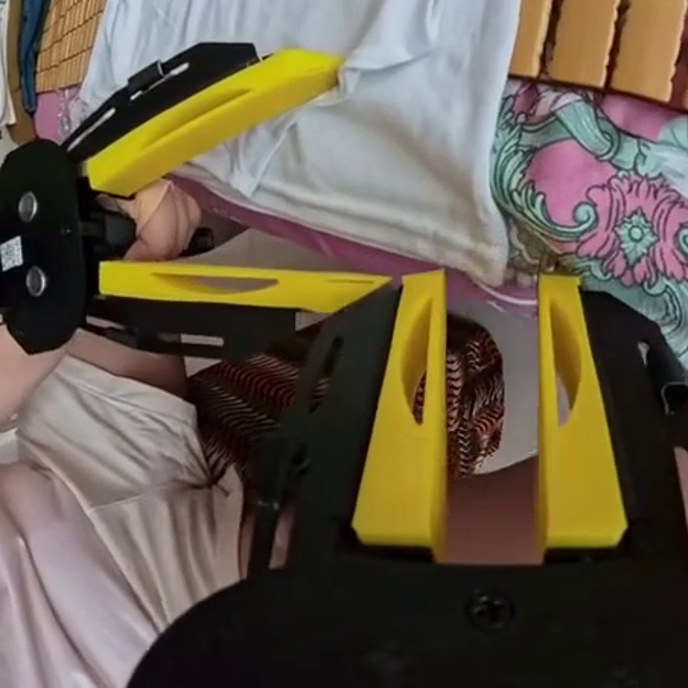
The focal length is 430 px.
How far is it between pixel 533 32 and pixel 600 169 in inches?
1.98

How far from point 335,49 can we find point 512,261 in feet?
0.369

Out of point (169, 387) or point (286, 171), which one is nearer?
point (286, 171)

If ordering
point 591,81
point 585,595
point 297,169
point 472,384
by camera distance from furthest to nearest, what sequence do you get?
point 472,384 > point 297,169 > point 591,81 > point 585,595

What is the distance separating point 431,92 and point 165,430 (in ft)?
1.267

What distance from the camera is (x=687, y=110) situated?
7.9 cm

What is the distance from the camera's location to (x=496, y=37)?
104 mm

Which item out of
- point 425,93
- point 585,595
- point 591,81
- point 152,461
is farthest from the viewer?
point 152,461

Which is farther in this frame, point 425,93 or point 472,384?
point 472,384

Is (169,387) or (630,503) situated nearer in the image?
(630,503)

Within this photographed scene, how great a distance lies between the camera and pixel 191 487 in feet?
1.295

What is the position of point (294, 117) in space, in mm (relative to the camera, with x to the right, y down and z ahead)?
(-27, -98, 176)

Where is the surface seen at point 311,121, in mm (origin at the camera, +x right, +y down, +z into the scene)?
(-19, -93, 170)

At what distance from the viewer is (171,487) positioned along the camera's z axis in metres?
0.376

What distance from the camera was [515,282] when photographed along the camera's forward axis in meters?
0.150

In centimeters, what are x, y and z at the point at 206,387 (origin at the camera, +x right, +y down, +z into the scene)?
(-15.7, 5.1, 48.9)

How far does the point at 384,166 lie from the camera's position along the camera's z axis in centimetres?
15.6

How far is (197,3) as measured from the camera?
21.3 centimetres

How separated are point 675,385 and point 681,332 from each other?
2.72 inches

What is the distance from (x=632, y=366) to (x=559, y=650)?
0.188ft

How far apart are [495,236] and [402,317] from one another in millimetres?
63

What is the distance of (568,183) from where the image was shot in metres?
0.112

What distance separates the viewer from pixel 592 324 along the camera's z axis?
8.3cm
